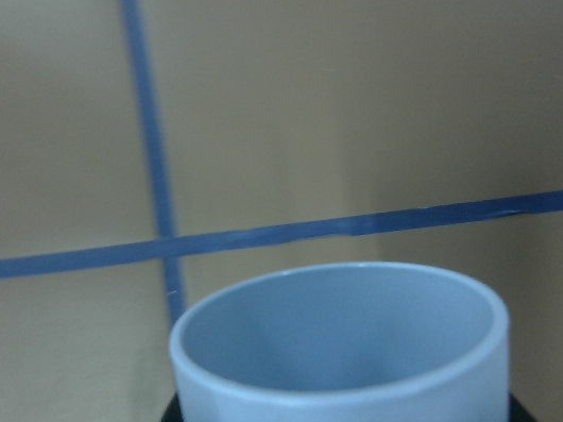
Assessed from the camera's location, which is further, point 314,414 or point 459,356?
point 459,356

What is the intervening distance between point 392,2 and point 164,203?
0.150 m

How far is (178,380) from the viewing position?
121 millimetres

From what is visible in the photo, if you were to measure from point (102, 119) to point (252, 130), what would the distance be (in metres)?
0.075

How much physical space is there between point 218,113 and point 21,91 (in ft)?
0.330

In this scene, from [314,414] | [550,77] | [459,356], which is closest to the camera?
[314,414]

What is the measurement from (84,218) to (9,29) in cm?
10.4

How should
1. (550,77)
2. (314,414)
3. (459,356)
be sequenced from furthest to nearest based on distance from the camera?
(550,77)
(459,356)
(314,414)

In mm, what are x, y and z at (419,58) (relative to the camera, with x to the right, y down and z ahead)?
(67, -74, 239)

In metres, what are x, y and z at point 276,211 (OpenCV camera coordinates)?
(-0.002, 0.000, 0.243)

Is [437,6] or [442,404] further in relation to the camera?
[437,6]

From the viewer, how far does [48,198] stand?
251 millimetres

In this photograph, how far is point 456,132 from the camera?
9.35 inches

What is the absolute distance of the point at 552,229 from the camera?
0.770 feet

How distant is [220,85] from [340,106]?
0.060 m

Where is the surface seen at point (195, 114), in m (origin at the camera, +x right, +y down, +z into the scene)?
(-0.042, -0.048, 0.246)

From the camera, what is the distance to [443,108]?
23.8cm

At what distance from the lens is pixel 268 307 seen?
0.527ft

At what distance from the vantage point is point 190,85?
0.246 metres

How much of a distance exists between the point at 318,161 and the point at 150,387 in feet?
0.459

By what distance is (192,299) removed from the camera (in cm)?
24.6

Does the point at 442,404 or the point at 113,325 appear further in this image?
the point at 113,325

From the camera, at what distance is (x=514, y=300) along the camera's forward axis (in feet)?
0.774
